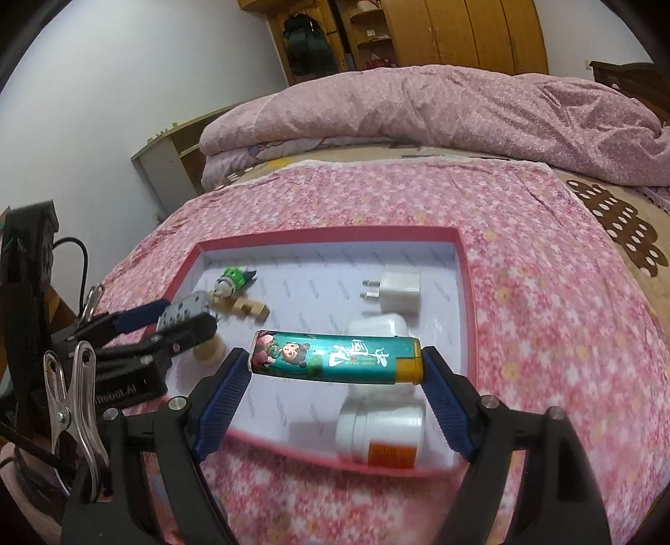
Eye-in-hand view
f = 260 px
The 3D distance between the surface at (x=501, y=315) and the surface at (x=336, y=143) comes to 599 millimetres.
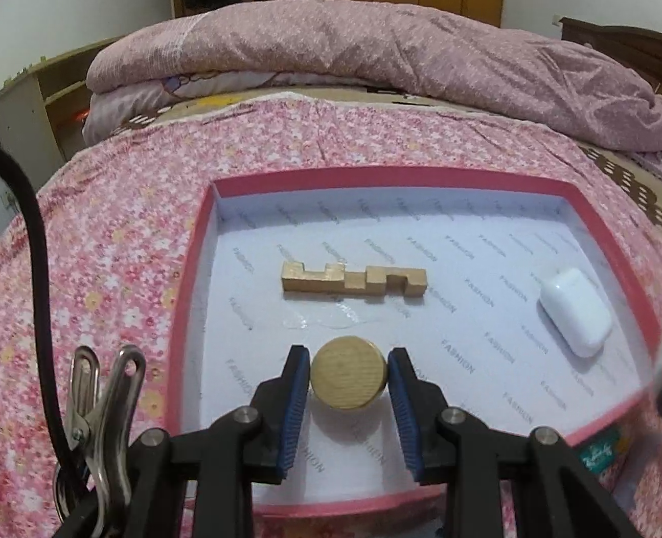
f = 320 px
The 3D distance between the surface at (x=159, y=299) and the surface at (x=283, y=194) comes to 97 millimetres.
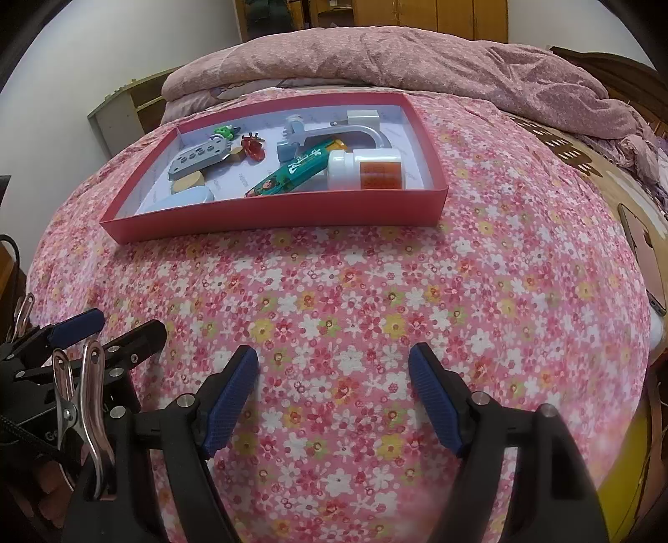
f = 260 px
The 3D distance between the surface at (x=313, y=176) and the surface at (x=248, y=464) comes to 176 millimetres.
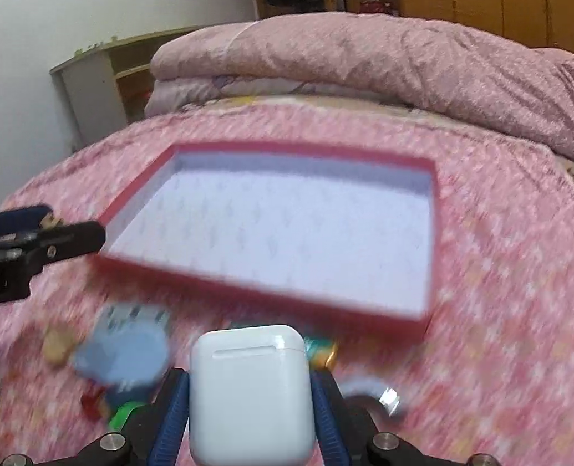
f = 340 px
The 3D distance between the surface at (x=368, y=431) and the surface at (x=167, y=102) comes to 989 millimetres.
